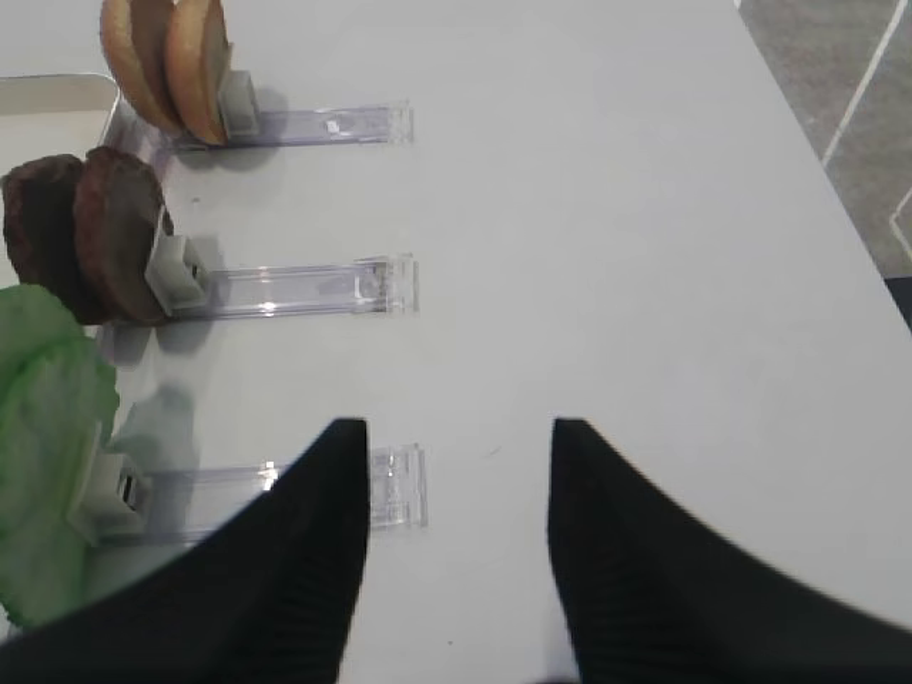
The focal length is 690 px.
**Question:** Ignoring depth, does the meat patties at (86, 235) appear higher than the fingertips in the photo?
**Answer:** Yes

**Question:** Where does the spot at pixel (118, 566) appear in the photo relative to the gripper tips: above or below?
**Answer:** Below

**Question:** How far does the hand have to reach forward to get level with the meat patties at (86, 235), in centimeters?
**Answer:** 20.9 cm

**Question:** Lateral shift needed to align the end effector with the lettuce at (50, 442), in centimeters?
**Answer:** Left 15.6 cm

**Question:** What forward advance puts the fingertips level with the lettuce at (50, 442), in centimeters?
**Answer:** 12.9 cm

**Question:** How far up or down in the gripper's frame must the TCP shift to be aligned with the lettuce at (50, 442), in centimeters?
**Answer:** Down 7.4 cm

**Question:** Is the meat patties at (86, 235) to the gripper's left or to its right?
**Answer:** Left

